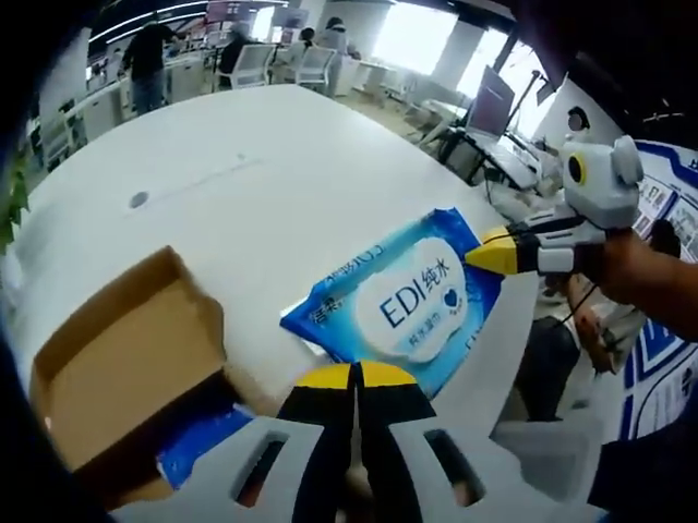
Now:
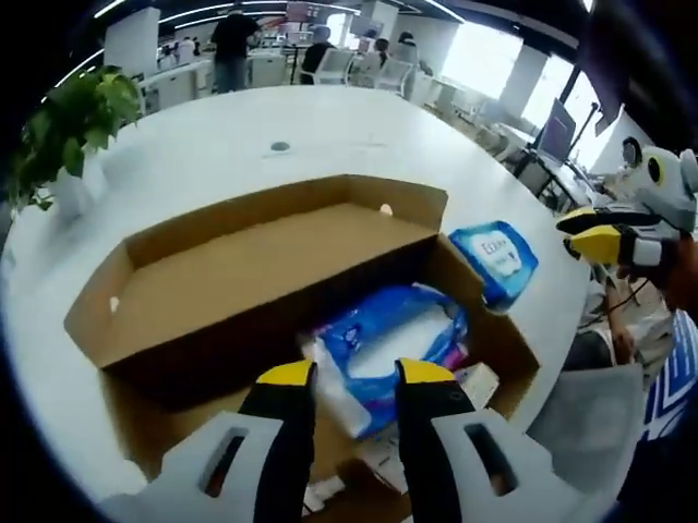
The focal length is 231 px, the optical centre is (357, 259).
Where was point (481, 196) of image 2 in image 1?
[381, 205]
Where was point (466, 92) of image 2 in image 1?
[397, 71]
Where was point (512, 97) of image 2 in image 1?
[445, 72]
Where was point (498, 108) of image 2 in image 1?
[430, 84]
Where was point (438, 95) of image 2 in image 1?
[367, 77]
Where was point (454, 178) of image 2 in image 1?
[343, 187]
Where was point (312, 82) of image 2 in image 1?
[229, 83]
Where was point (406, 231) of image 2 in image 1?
[192, 357]
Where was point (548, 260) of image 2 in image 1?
hidden
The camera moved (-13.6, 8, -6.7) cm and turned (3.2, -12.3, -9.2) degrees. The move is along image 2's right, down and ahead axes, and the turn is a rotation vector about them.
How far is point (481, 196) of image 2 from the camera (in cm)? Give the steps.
In image 1: (381, 205)
Lens distortion: too large to triangulate
Depth: about 44.0 cm
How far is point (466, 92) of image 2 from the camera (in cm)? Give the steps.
In image 1: (397, 71)
Lens distortion: too large to triangulate
Depth: about 327.2 cm
